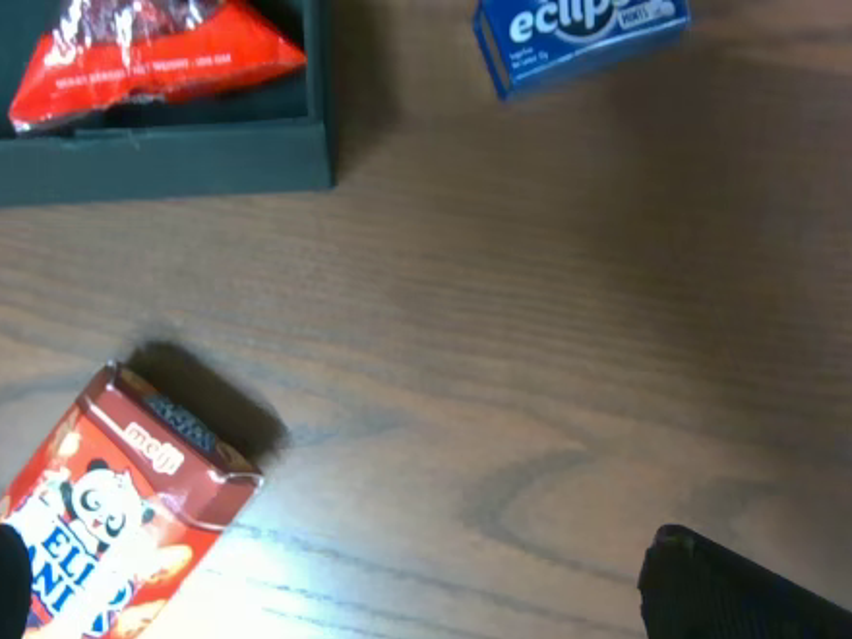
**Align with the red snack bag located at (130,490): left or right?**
Left.

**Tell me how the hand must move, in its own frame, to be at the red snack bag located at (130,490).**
0.074 m left, then 0.072 m down, then 0.113 m forward.

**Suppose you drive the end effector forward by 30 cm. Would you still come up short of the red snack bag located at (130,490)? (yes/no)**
No.

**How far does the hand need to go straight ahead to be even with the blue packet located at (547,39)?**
Approximately 0.205 m.

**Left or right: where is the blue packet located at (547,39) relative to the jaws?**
Right.

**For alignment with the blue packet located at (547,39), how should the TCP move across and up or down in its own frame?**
0.084 m right, then 0.079 m up.

